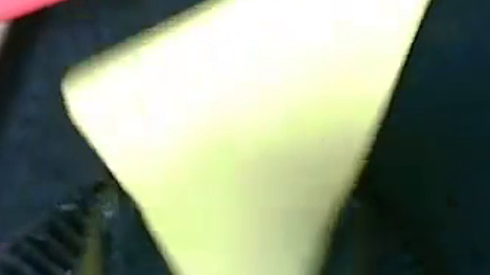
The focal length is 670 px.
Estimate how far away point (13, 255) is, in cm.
10.4
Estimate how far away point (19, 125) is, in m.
0.12
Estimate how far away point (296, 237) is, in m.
0.12
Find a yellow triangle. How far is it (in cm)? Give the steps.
Position in the image: (236, 116)
Edge pixels: (151, 32), (377, 127)
Span in the image = √((377 - 151)² + (127 - 32)²) = 245 px
Real span ≈ 4.1 cm
Distance from the camera = focal length · real span / span in the image = 670 · 4.1 / 245 = 11.2 cm
